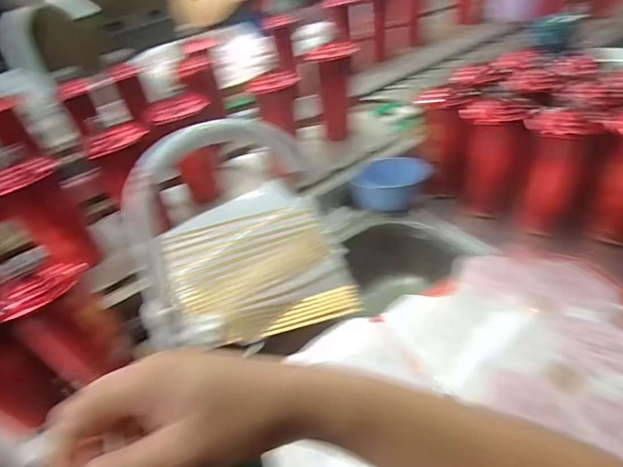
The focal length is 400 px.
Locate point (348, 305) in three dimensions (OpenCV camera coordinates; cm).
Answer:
(5.5, 10.6, 59.7)

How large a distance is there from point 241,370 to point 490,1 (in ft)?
4.214

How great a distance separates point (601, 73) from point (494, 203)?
23.5 centimetres

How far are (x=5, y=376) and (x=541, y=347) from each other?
63.3cm

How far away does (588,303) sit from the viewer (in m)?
0.481

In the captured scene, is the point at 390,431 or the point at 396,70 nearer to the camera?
the point at 390,431

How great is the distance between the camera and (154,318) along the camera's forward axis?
17.83 inches

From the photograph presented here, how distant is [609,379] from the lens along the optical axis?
0.414 m

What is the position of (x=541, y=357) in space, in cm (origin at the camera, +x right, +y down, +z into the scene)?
(25.3, 13.6, 44.6)

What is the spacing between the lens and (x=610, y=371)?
0.419m

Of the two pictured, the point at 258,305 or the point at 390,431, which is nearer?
the point at 390,431

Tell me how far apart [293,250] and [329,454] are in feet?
1.026

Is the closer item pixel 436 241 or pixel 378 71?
pixel 436 241

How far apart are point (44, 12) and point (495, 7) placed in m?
1.110

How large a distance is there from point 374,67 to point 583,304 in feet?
2.583

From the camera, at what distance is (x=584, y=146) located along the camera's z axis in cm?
50.5

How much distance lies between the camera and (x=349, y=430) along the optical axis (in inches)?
8.24

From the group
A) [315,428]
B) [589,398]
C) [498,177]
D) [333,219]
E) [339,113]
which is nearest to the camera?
[315,428]

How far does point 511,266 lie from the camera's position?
54.2 centimetres

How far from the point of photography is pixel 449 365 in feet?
1.491

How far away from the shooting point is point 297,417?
0.198 metres

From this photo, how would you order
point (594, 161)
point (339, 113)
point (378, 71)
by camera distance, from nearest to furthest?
point (594, 161) < point (339, 113) < point (378, 71)

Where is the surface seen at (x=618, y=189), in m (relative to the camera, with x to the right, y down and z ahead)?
(0.395, -0.057, 0.520)
